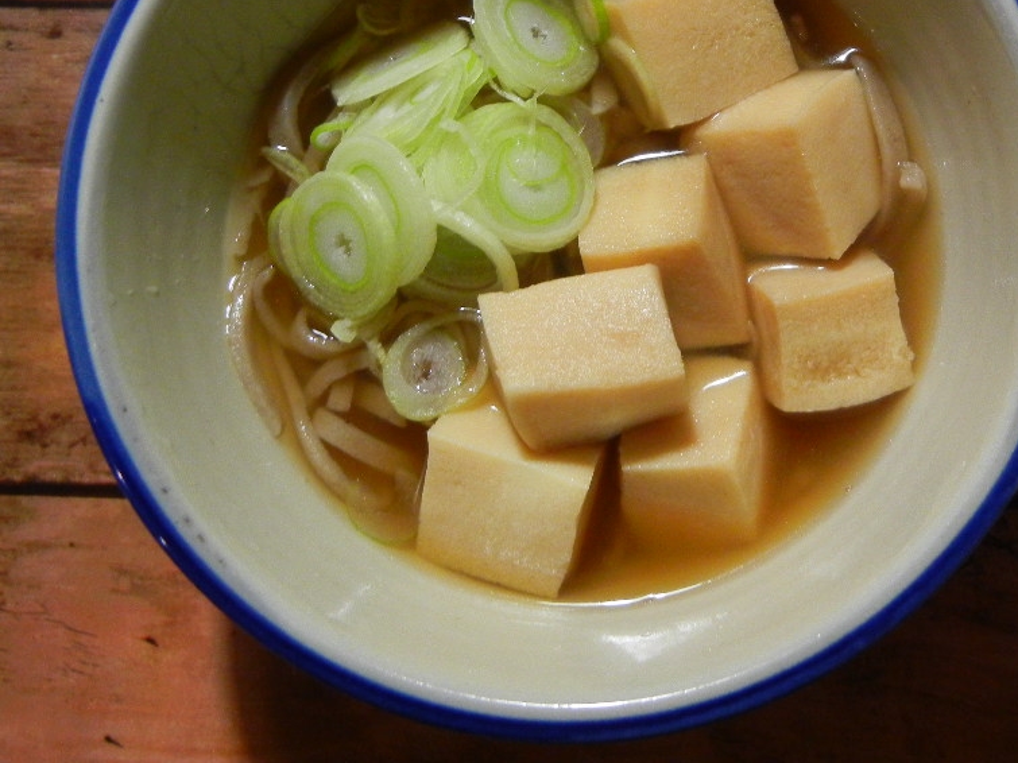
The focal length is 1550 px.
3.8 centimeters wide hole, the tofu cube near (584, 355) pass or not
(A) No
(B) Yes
(B)
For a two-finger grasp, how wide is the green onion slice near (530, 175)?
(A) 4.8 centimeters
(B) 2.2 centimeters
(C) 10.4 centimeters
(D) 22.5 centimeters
(B)
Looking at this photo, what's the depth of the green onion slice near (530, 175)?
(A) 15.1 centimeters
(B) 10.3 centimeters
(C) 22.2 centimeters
(C)
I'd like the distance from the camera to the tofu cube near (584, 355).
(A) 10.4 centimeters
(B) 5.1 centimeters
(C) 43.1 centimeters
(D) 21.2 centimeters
(D)
